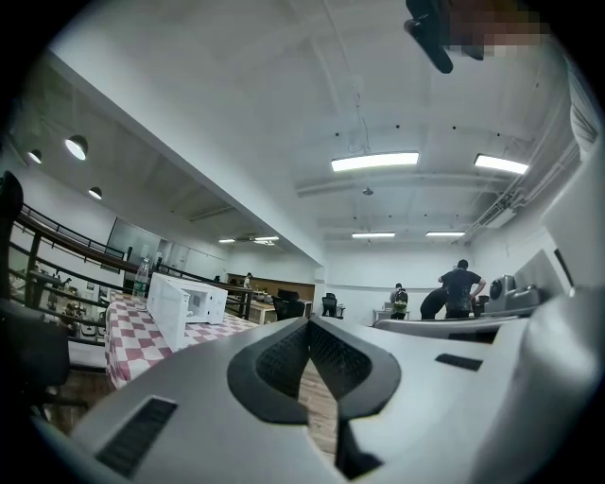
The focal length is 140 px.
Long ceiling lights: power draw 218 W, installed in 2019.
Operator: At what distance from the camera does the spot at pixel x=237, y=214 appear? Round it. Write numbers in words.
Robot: four hundred fifty-one centimetres
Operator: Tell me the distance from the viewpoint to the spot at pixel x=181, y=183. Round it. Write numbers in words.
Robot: three hundred eight centimetres
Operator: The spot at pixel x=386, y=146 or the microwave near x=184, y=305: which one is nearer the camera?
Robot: the microwave near x=184, y=305
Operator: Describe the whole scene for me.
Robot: The camera looks past grey gripper fingers with black tips into a big, bright white room with long ceiling lights. On the left, a white microwave-like appliance and a bottle sit on a red and white checkered cloth next to a dark railing. A few people are standing further back, including one in a dark top on the right, and there are desks and chairs in the distance.
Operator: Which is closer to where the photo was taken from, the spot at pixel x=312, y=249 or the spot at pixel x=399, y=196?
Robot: the spot at pixel x=399, y=196
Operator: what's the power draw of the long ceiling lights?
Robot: The long ceiling lights draw 218 W.
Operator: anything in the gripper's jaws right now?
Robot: No, nothing is held.
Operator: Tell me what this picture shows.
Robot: A fisheye view over a gripper's black padded fingertips, looking into a large white room with a checkered tablecloth on the left and people in the background.
